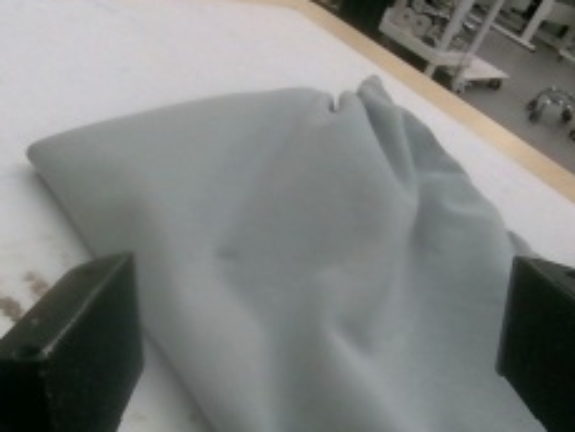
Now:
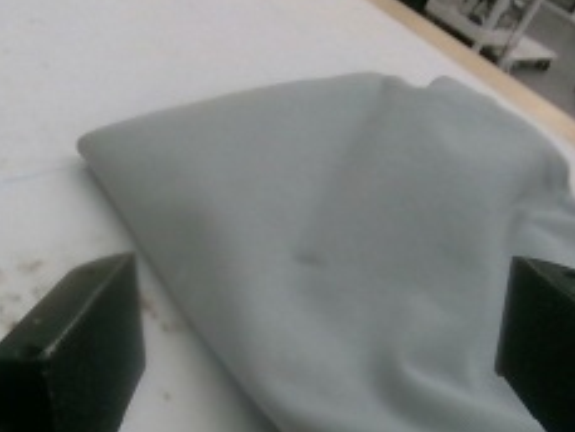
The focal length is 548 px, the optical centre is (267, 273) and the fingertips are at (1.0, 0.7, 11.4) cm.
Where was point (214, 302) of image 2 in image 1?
[153, 290]
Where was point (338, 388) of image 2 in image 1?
[258, 366]
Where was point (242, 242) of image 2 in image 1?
[179, 235]
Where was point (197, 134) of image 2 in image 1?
[139, 140]
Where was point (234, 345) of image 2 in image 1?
[168, 329]
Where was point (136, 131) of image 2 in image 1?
[84, 140]
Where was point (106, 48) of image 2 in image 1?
[57, 65]
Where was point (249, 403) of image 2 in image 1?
[186, 380]
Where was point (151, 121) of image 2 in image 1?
[98, 130]
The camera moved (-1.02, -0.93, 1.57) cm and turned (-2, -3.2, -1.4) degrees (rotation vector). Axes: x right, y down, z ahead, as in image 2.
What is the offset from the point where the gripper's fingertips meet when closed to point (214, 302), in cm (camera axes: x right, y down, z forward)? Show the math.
In image 1: (153, 290)
Lens distortion: small
With the camera's turn undone = (153, 290) rotated by (2, 3.2, 1.4) degrees = (184, 268)
Shift in y = 268 - 302 = -34 px
Pixels from centre = 268 - 273 = -5 px
Depth = (focal length * move down - pixels from centre * move ahead) / shift = (548 * (-0.93) - (-5) * 1.57) / (-34) = (-509.64 - (-7.85)) / (-34) = -501.79 / (-34) = 14.8 cm
Right of the camera = (x - centre x) * depth / focal length = (214 - 267) * 14.8 / 548 = -1.4 cm
Down from the camera = (y - centre y) * depth / focal length = (302 - 273) * 14.8 / 548 = 0.8 cm
Offset = (right, down, depth) - fingertips = (-1.4, 0.8, 14.8) - (1.0, 0.7, 11.4) = (-2.4, 0.1, 3.4) cm
Between the fingers? no
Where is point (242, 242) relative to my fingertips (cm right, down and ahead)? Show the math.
In image 1: (179, 235)
Lens distortion: small
With the camera's turn undone = (179, 235) rotated by (2, 3.2, 1.4) degrees = (211, 214)
Shift in x = 211 - 242 = -31 px
Pixels from centre = 211 - 267 = -56 px
Depth = (focal length * move right - pixels from centre * move ahead) / shift = (548 * (-1.02) - (-56) * 1.57) / (-31) = (-558.96 - (-87.92)) / (-31) = -471.04 / (-31) = 15.2 cm
Right of the camera = (x - centre x) * depth / focal length = (242 - 267) * 15.2 / 548 = -0.7 cm
Down from the camera = (y - centre y) * depth / focal length = (242 - 273) * 15.2 / 548 = -0.9 cm
Offset = (right, down, depth) - fingertips = (-0.7, -0.9, 15.2) - (1.0, 0.7, 11.4) = (-1.7, -1.6, 3.8) cm
Between the fingers? no
